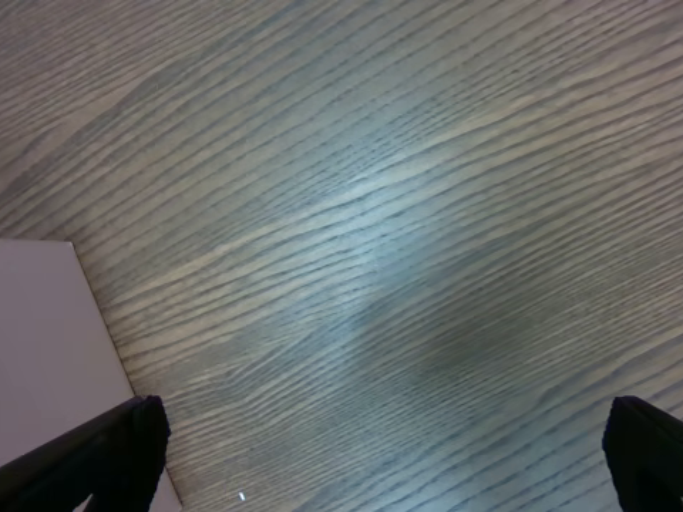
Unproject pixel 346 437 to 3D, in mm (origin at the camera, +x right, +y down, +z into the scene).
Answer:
(4, 112, 287)

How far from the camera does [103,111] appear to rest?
0.310 meters

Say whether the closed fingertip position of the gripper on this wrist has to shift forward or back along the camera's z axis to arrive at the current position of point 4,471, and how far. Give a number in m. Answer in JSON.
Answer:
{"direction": "back", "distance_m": 0.027}

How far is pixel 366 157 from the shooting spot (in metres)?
0.284

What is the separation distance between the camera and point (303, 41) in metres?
0.290

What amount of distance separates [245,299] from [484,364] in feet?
0.502

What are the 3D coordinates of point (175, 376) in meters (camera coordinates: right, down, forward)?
(-0.105, 0.076, 0.303)

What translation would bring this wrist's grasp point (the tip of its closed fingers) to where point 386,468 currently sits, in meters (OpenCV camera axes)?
(0.020, 0.097, 0.188)

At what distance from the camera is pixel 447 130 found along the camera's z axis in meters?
0.277

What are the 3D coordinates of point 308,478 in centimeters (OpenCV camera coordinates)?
(-2.0, 13.9, 29.0)

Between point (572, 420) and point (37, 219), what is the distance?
362mm

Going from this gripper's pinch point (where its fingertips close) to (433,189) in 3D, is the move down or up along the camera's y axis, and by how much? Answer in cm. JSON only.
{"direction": "up", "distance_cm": 7.5}

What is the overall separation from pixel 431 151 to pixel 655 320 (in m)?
0.168

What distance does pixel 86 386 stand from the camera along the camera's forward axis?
0.898ft

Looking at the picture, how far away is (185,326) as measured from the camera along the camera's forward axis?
11.87 inches

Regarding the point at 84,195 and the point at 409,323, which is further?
the point at 84,195

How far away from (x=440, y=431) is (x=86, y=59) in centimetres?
32.8

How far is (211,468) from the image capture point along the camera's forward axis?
0.982ft

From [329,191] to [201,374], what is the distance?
141 mm

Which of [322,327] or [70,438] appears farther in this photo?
[322,327]

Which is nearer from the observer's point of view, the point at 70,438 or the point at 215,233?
the point at 70,438

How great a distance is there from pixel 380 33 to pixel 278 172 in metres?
0.107

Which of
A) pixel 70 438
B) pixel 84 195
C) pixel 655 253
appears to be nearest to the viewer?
pixel 70 438

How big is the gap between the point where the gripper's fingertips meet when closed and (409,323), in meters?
0.189

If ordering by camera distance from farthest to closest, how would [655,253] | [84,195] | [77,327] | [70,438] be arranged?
[84,195] → [77,327] → [655,253] → [70,438]

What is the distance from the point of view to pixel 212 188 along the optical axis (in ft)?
0.980

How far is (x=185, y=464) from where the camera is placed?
0.302m
